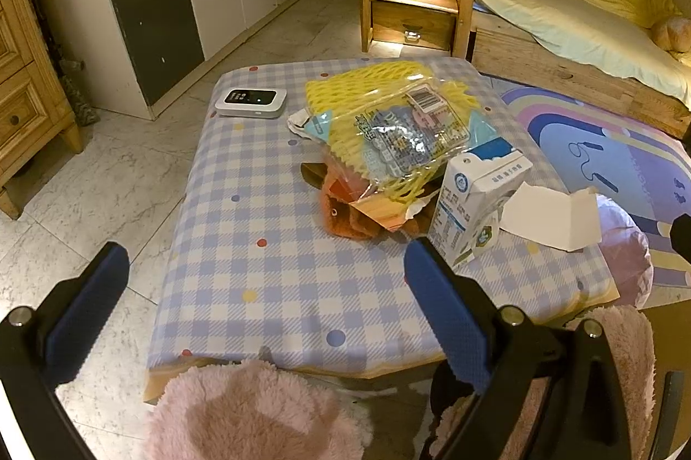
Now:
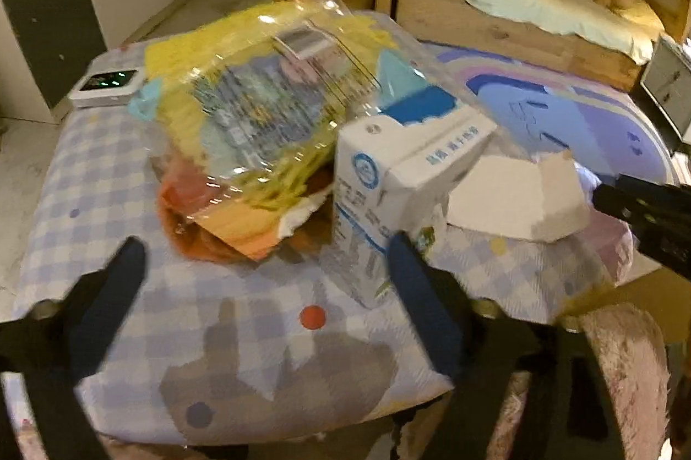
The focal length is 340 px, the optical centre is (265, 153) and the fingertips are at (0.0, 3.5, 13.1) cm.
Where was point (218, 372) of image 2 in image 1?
[350, 310]
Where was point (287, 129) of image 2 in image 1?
[416, 155]
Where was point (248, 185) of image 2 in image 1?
[391, 186]
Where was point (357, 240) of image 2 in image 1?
[448, 225]
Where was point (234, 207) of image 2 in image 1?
[380, 199]
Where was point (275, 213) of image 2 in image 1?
[405, 205]
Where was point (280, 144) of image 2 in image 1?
[412, 163]
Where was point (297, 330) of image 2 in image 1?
[402, 285]
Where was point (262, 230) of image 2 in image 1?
[397, 213]
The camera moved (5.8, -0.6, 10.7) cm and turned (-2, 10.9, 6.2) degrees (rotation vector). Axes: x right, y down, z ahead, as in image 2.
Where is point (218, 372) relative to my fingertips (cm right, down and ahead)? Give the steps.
In image 1: (350, 310)
Lens distortion: too large to triangulate
Estimated depth ≈ 15.5 cm
Right of the camera ≈ -2.5 cm
Down from the camera ≈ 11.8 cm
From the fingertips = (right, down, depth) - fingertips = (-2.5, 11.8, 15.5) - (0.0, 3.5, 13.1) = (-2.5, 8.3, 2.4) cm
Is that point where the fingertips would close? no
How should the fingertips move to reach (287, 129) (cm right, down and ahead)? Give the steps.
In image 1: (416, 155)
Lens distortion: too large to triangulate
Estimated depth ≈ 16.1 cm
Right of the camera = (x - centre x) * depth / focal length = (287 - 265) * 16.1 / 340 = 1.0 cm
Down from the camera = (y - centre y) * depth / focal length = (129 - 153) * 16.1 / 340 = -1.1 cm
From the fingertips = (right, down, depth) - fingertips = (1.0, -1.1, 16.1) - (0.0, 3.5, 13.1) = (1.0, -4.6, 3.0) cm
Is that point where the fingertips would close? no
